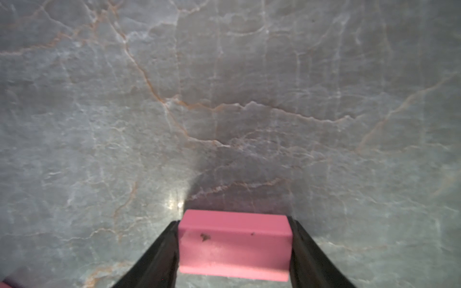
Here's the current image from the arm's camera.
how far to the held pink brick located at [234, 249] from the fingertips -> The fingertips are 0.4 in from the held pink brick located at [234, 249].
